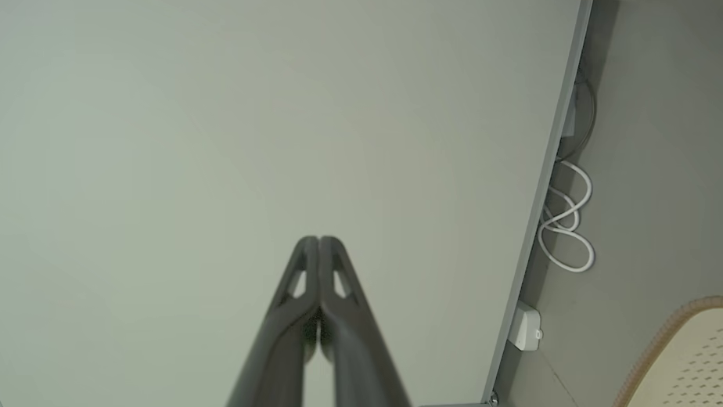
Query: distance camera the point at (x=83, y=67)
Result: 54.3 centimeters
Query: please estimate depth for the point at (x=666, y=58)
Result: 56.4 centimeters
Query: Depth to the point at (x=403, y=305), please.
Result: 78.6 centimeters
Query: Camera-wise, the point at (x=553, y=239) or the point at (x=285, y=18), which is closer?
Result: The point at (x=285, y=18)
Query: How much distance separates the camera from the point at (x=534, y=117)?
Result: 67.3 centimeters
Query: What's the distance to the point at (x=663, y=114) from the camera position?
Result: 56.7 centimeters
